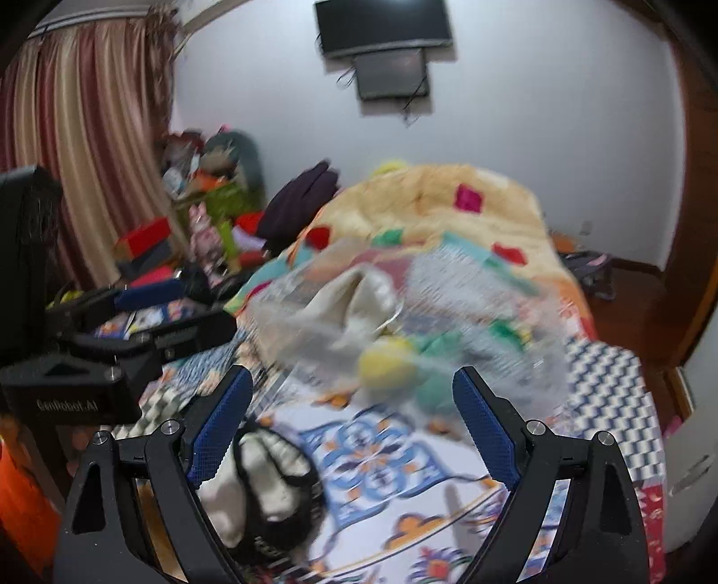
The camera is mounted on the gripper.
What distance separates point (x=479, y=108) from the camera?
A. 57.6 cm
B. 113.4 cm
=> B
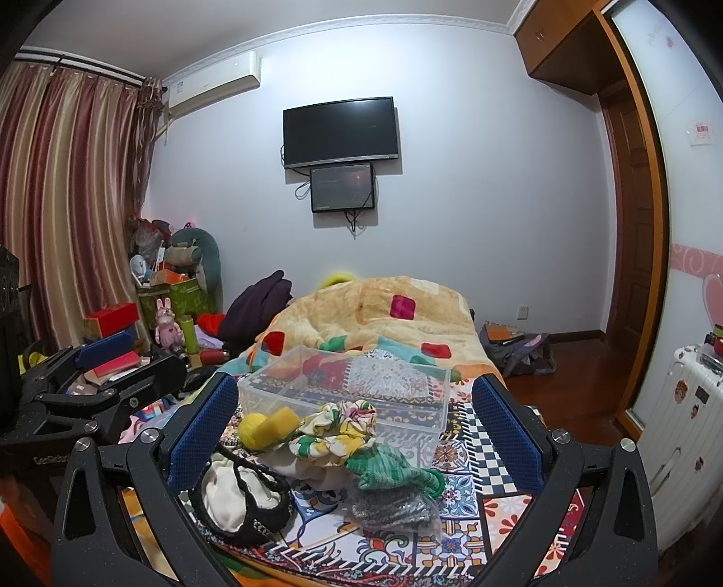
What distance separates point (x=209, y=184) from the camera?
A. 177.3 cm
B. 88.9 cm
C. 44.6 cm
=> A
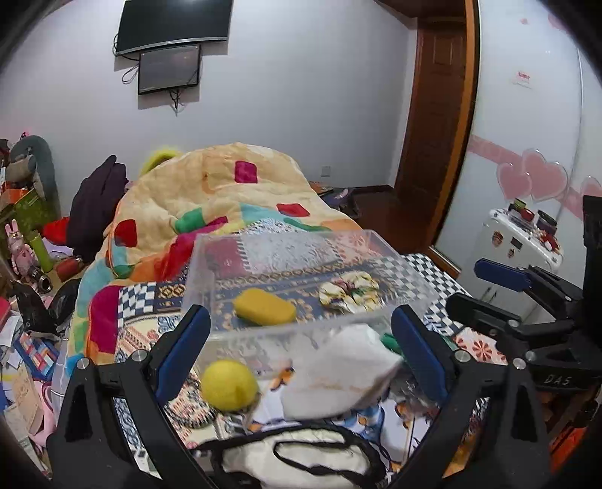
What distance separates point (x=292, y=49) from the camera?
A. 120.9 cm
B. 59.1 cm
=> A
